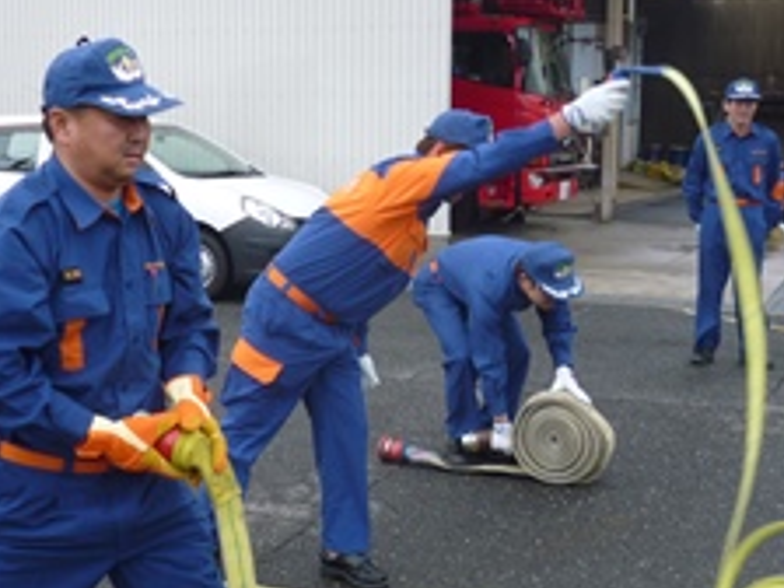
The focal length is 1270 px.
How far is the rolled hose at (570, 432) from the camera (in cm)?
519.0
